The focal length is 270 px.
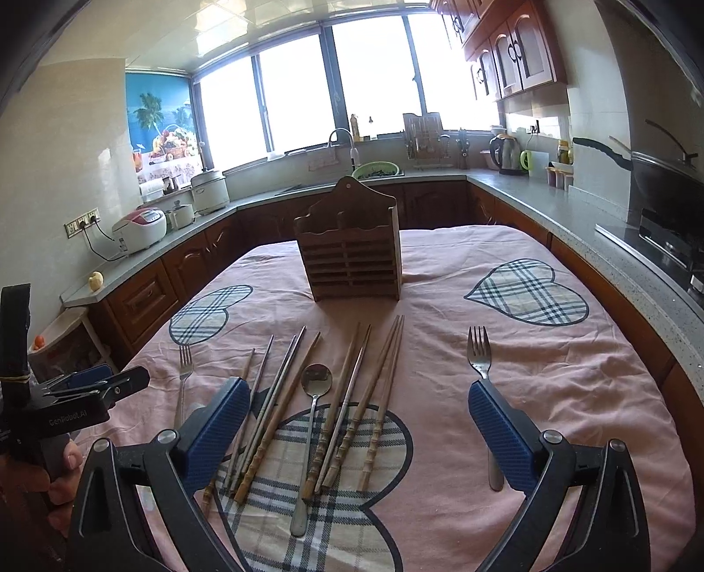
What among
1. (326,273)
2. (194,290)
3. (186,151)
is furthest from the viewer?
(186,151)

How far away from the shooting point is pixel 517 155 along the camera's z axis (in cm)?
119.1

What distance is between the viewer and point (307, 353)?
0.326 meters

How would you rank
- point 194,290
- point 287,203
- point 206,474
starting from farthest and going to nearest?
point 287,203 > point 194,290 > point 206,474

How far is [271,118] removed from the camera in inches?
74.56

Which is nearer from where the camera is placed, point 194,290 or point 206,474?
point 206,474

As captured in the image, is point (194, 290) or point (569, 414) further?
point (194, 290)

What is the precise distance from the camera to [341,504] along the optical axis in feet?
0.557

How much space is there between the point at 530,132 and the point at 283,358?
195.6 cm

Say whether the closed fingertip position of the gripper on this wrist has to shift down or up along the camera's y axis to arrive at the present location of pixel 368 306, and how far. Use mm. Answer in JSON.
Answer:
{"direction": "up", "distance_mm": 29}

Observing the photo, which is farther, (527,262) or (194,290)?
(194,290)

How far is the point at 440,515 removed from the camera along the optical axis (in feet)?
0.485

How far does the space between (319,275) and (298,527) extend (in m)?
0.350

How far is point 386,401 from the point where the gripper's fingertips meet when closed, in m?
0.139

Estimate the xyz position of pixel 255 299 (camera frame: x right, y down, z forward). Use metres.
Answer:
(-0.191, -0.005, 0.485)

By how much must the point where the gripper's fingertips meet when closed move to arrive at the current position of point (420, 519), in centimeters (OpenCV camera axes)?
(4.6, 12.5, 1.9)

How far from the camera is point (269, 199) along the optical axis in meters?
1.533

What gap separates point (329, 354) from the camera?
12.89 inches

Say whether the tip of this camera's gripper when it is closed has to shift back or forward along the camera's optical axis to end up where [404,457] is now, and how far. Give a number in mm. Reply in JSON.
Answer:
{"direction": "forward", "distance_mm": 70}

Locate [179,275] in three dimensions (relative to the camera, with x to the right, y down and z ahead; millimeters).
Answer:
(-884, -132, 1131)

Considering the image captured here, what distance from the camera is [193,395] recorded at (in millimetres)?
284

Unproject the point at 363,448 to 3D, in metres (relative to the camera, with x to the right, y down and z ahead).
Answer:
(0.005, 0.129, 0.214)

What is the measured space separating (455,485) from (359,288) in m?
0.312

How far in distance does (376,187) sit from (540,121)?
3.816 ft

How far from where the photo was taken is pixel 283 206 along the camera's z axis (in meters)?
1.546

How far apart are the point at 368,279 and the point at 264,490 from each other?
1.036 feet

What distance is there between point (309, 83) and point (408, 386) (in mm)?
2429
